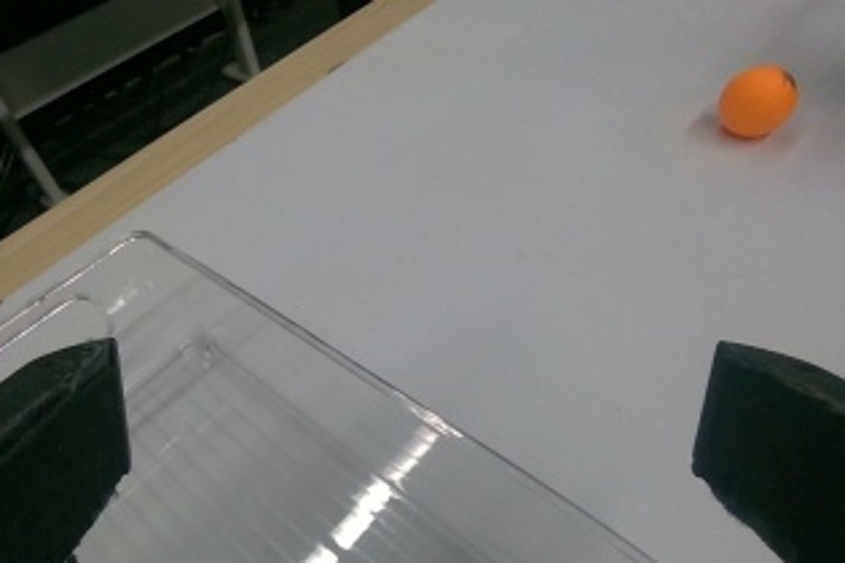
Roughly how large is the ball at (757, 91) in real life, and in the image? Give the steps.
Physical size ~ 4.2 cm
Edges: (757, 65), (757, 138)
Apparent size = 138 - 65 = 73 px
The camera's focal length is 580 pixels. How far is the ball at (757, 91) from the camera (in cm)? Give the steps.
Depth = focal length * physical size / apparent size = 580 * 4.2 / 73 = 33.4 cm
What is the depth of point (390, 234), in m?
0.36
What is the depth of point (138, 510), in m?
0.26
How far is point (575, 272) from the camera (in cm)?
31.9
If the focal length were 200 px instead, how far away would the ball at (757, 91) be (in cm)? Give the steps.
Depth = focal length * physical size / apparent size = 200 * 4.2 / 73 = 11.5 cm
